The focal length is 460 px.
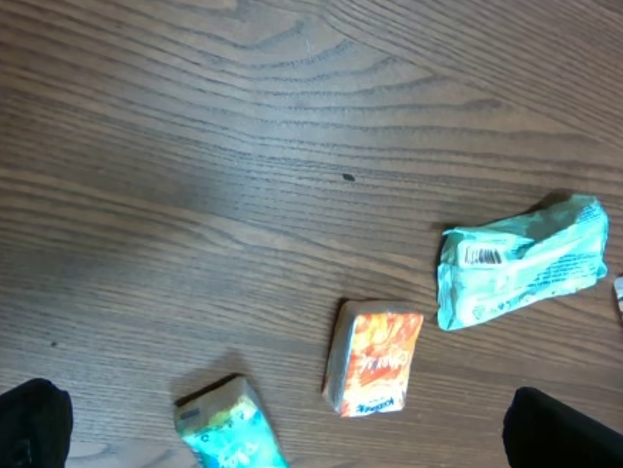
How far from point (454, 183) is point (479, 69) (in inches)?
2.94

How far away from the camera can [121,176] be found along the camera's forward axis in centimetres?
25.2

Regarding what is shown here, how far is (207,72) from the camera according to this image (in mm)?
254

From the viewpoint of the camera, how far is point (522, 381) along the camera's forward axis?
388mm

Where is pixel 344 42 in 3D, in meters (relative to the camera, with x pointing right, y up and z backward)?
(0.019, 0.112, -0.275)

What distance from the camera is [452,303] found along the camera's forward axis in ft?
1.084

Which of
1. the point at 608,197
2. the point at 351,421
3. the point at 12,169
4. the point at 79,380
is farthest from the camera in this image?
the point at 608,197

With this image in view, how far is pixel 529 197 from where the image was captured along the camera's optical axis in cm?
34.6

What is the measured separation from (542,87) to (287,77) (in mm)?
182

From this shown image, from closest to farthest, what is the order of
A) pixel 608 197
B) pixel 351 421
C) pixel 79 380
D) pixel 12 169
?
1. pixel 12 169
2. pixel 79 380
3. pixel 351 421
4. pixel 608 197

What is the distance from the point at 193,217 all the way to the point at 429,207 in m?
0.158

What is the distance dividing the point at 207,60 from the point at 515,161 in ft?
0.723

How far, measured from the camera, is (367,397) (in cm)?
30.6

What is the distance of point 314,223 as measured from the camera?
0.970 ft

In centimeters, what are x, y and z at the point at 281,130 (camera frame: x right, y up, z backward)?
(-1.8, 6.1, -27.5)

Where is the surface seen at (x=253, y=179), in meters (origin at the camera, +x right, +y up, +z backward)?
(-0.035, 0.033, -0.276)

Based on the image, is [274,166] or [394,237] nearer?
[274,166]

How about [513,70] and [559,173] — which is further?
[559,173]

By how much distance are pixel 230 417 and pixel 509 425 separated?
0.698 ft

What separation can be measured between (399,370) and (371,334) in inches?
1.57

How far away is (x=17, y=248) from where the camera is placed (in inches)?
9.54

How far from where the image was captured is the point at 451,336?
0.353m

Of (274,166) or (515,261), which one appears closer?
(274,166)
